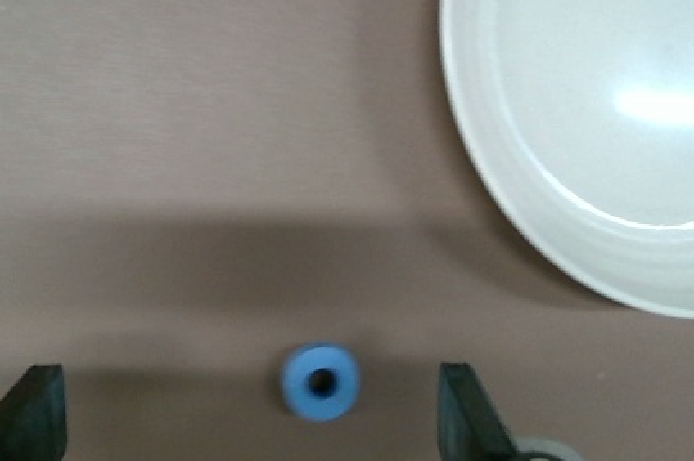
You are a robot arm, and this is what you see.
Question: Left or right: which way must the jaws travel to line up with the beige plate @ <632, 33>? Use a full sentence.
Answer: Measured against the claw, the beige plate @ <632, 33> lies right.

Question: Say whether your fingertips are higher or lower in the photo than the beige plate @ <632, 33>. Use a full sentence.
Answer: The fingertips are lower in the photo.

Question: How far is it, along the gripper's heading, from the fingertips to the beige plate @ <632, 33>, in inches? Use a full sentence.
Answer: Counting only the direction the gripper points, the beige plate @ <632, 33> is ahead of the jaw tips by 3.3 in.

